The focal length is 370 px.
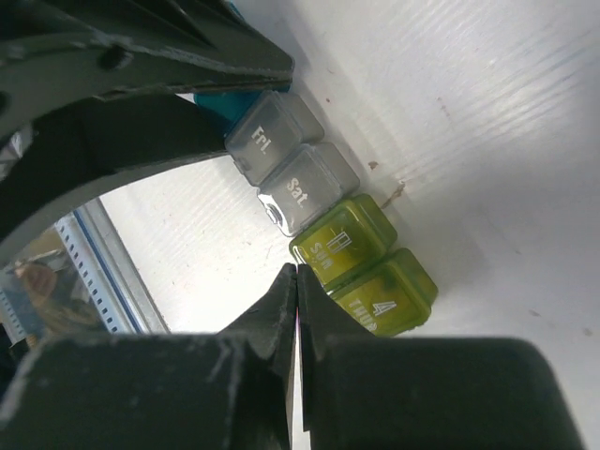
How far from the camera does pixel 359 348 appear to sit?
0.03 metres

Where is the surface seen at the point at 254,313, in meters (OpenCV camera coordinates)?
(-0.012, 0.022, 0.092)

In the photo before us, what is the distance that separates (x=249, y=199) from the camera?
20.8 centimetres

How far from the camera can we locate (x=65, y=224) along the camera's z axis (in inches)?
14.78

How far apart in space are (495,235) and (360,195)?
0.177 ft

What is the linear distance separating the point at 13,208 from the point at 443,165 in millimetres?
154

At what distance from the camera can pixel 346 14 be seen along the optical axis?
147 mm

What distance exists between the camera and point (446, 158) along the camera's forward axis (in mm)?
141

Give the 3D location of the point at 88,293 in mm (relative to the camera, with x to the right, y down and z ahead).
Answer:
(-233, 73, 396)

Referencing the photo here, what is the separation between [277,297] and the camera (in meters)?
0.10

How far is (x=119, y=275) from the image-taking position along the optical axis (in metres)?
0.34

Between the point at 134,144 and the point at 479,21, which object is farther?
the point at 134,144

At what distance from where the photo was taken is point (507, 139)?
0.417ft

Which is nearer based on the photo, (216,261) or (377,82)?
(377,82)

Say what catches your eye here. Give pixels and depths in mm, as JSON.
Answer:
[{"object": "yellow-green cube", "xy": [344, 240], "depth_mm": 148}]

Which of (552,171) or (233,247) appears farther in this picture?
(233,247)

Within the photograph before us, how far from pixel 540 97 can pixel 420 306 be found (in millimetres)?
82

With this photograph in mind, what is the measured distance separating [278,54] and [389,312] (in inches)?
4.49
